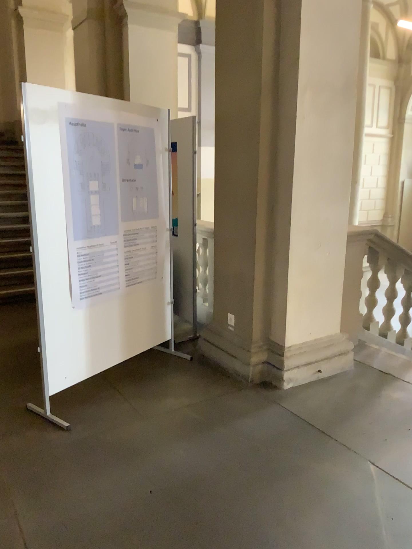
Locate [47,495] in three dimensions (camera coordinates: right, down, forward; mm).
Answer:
(-744, 1038, 2125)

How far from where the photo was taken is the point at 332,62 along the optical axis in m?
3.01

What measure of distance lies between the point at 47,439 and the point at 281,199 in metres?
2.08

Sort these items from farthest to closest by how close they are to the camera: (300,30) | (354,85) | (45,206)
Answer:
(354,85) → (300,30) → (45,206)

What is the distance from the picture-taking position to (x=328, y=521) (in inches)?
77.6

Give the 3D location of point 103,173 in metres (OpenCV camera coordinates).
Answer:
(-0.67, -0.64, 2.94)

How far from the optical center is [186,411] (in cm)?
288

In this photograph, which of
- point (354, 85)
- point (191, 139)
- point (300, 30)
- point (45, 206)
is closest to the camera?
point (45, 206)

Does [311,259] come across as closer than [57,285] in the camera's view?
No

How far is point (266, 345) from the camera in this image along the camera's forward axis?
3262 millimetres

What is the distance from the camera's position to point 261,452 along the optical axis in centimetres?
245

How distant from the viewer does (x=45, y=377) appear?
2.75 metres

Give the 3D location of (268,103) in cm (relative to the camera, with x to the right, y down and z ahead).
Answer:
(41, -113, 302)

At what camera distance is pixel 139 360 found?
3.59 m

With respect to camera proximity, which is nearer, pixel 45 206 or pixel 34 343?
pixel 45 206

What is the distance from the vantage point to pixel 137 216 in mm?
3221

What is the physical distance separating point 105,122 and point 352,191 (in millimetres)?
1798

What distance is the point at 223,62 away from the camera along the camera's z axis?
328cm

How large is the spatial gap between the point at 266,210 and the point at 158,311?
117 cm

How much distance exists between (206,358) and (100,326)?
0.98 meters

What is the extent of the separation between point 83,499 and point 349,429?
1.53m

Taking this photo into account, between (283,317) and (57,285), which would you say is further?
(283,317)

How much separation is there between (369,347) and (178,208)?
2041 mm
